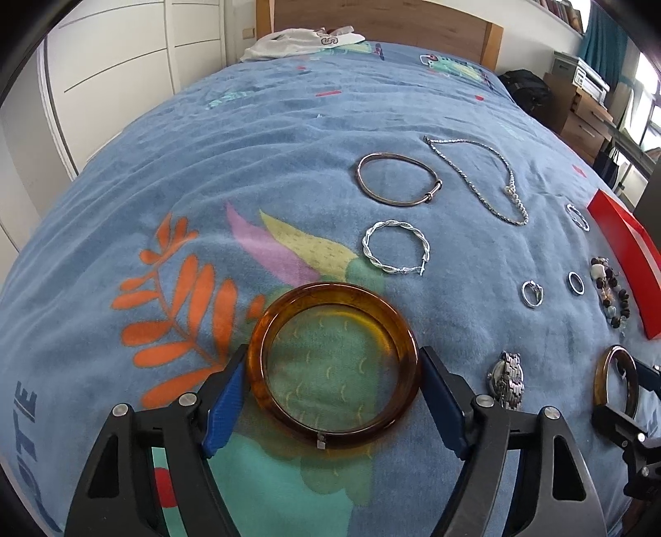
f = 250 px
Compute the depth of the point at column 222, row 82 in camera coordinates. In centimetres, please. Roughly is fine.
~45 centimetres

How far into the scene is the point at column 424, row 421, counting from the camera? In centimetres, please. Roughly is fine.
~9 centimetres

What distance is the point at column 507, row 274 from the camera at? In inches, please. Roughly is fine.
~5 inches

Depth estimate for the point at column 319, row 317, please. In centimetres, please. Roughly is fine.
~12 centimetres

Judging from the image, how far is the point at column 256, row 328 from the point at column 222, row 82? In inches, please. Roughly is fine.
~27 inches

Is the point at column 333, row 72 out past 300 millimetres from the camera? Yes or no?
yes

